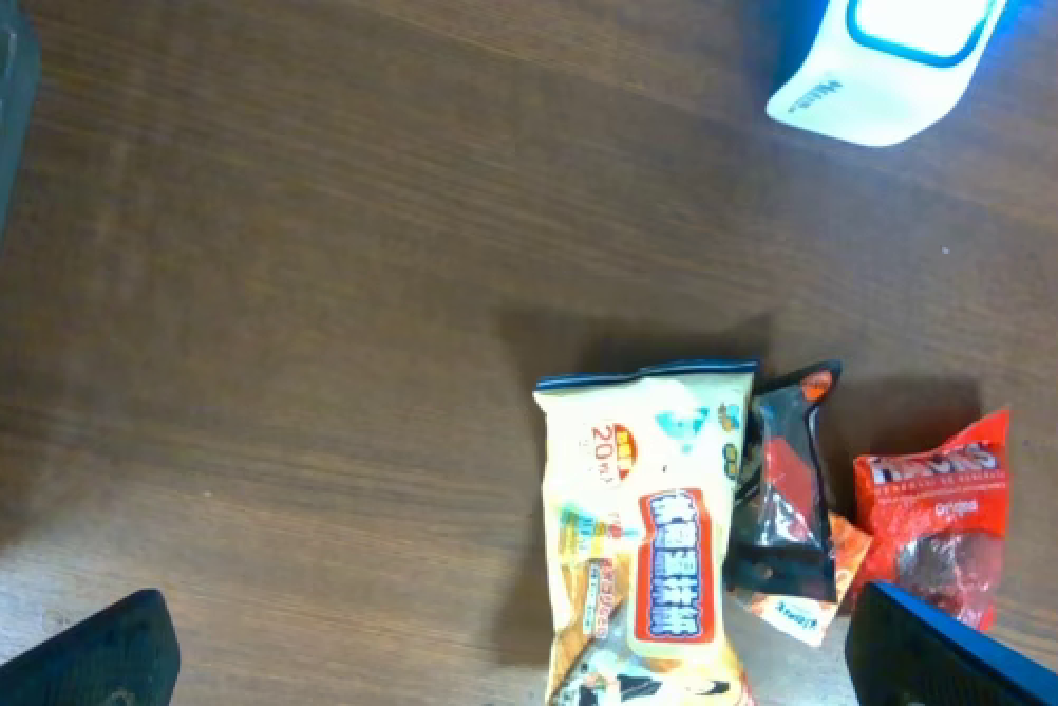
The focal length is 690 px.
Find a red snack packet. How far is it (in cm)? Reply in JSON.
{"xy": [934, 493], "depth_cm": 40.0}
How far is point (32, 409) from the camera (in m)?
0.36
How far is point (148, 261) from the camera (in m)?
0.37
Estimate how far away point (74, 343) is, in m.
0.36
